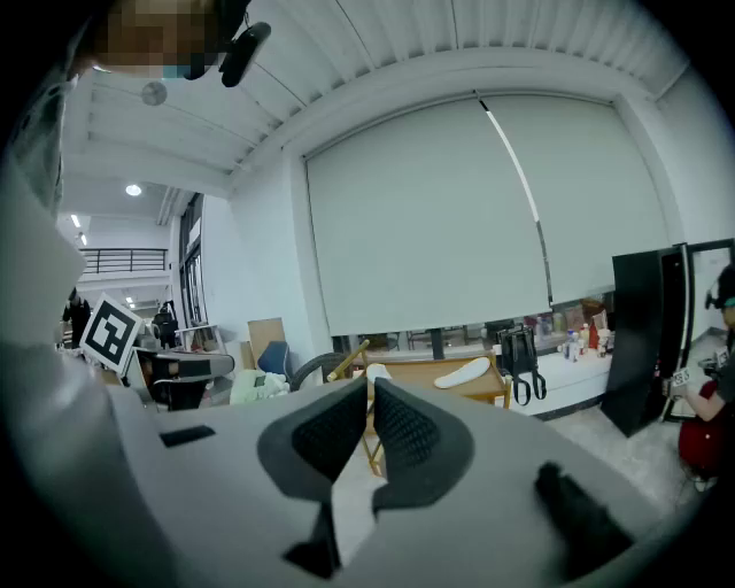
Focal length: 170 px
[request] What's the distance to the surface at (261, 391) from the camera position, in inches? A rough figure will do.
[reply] Roughly 41 in
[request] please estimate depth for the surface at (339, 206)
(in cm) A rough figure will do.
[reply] Roughly 140 cm
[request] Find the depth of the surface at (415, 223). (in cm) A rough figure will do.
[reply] Roughly 119 cm
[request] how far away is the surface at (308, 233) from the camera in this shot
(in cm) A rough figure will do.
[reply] Roughly 148 cm
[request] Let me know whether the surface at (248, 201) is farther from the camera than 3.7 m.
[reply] No
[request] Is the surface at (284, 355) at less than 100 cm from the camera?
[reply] No
